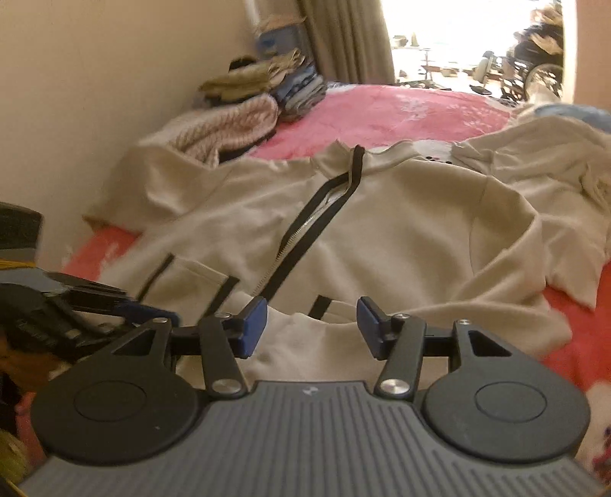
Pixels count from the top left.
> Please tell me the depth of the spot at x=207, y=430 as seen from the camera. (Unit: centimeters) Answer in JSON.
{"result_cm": 4.4}
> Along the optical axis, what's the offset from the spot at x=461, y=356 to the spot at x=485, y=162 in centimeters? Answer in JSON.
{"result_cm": 32.7}
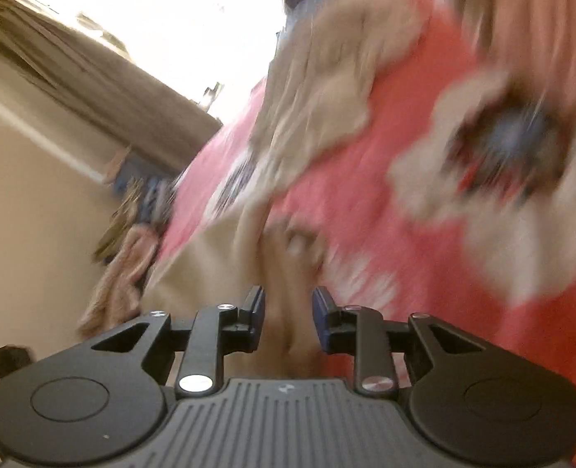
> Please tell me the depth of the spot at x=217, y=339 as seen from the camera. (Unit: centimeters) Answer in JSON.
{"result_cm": 7.7}
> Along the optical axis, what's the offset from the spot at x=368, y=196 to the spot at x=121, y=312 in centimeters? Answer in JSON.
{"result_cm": 31.0}
